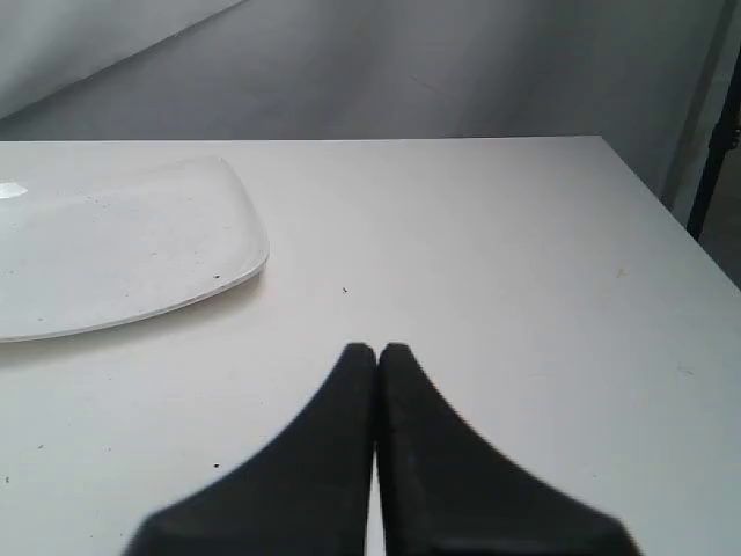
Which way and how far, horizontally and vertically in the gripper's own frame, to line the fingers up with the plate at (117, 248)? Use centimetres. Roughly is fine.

20 to the left, 9 down

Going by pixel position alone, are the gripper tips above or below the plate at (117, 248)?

below

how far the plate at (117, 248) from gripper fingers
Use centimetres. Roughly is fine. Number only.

41

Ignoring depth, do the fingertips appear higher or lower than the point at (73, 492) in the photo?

higher

